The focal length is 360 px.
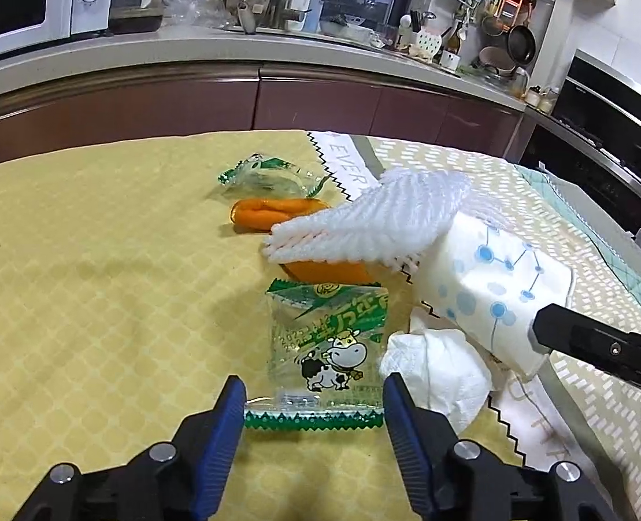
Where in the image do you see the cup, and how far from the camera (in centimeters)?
(495,278), 14.8 centimeters

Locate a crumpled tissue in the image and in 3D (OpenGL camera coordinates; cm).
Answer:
(437,370), at (4.9, -4.5, -13.8)

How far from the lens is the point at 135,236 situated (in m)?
0.200

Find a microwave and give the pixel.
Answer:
[3, 6]

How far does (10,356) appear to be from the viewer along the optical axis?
116 millimetres

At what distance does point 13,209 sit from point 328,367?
25.8 centimetres

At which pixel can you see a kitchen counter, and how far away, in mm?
(194, 52), 487 mm

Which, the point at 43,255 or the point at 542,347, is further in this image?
the point at 43,255

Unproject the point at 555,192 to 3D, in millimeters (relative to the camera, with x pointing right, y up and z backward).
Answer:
(396, 124, -502)

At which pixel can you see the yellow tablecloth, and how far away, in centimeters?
(49,295), 15.0 centimeters

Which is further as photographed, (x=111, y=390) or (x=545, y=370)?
(x=545, y=370)

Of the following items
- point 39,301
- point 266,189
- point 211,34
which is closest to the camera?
point 39,301

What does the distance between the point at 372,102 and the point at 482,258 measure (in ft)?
2.521

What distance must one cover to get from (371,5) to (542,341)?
186.0 centimetres

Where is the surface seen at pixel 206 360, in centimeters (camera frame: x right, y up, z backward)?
(-5.1, -4.4, -14.9)

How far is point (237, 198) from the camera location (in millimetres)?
256

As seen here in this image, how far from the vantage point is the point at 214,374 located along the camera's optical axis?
0.474ft

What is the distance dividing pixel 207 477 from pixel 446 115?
1195mm

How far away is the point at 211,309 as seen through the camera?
172 millimetres

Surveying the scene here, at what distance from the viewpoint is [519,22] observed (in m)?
1.561

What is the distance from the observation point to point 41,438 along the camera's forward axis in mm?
96

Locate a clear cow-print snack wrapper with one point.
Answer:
[327,347]

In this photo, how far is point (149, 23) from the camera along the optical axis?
58.3cm
